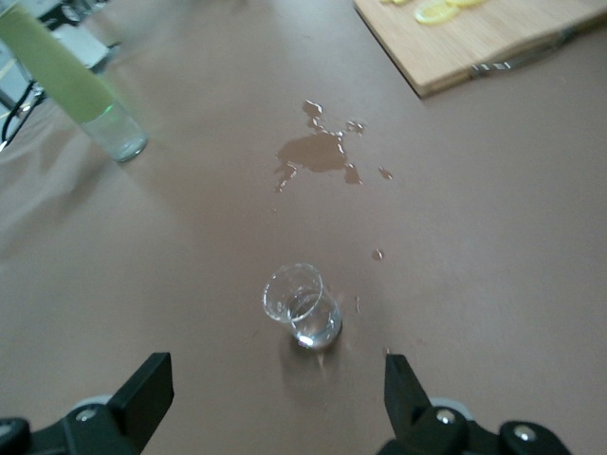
- Camera distance of the wet spill near [322, 153]? [cm] Use a full sentence.
- The z-distance from the camera to the wet spill near [322, 153] is 44.6 centimetres.
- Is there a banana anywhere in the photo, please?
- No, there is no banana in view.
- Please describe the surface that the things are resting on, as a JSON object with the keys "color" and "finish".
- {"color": "brownish grey", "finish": "smooth"}
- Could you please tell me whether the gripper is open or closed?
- The gripper is open.
- how far the point at [454, 370] from the wet spill near [322, 153]
[cm] Use a full sentence.
- The wet spill near [322, 153] lies at a distance from the point at [454, 370] of about 28.2 centimetres.
